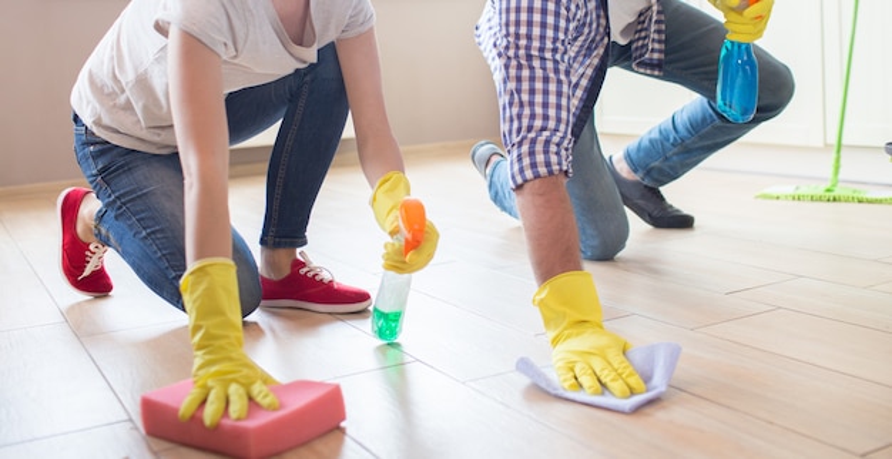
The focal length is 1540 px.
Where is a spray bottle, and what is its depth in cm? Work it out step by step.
Position in the image: (396, 280)
Opposite edges: (382, 339), (416, 198)
Apparent size = √((416 - 382)² + (339 - 198)²) = 145 px
Actual size ≈ 26.9 cm
Distance = focal length · actual size / apparent size = 1540 · 26.9 / 145 = 285.7 cm
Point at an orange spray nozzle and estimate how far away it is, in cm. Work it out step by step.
Position in the image: (412, 223)
Opposite edges: (408, 254), (411, 197)
Apparent size = √((411 - 408)² + (254 - 197)²) = 57 px
Actual size ≈ 9.6 cm
Distance = focal length · actual size / apparent size = 1540 · 9.6 / 57 = 259.4 cm
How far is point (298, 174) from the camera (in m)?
3.21
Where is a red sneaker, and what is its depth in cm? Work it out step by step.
Position in the image: (79, 250)
Opposite edges: (64, 191), (93, 295)
Apparent size = √((93 - 64)² + (295 - 191)²) = 108 px
Actual size ≈ 24.0 cm
Distance = focal length · actual size / apparent size = 1540 · 24.0 / 108 = 342.2 cm
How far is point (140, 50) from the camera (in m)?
2.95
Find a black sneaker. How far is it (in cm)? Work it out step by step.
Position in the image: (649, 203)
Opposite edges: (607, 168), (690, 227)
Apparent size = √((690 - 607)² + (227 - 168)²) = 102 px
Actual size ≈ 26.2 cm
Distance = focal length · actual size / apparent size = 1540 · 26.2 / 102 = 395.6 cm
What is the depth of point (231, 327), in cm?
242.0
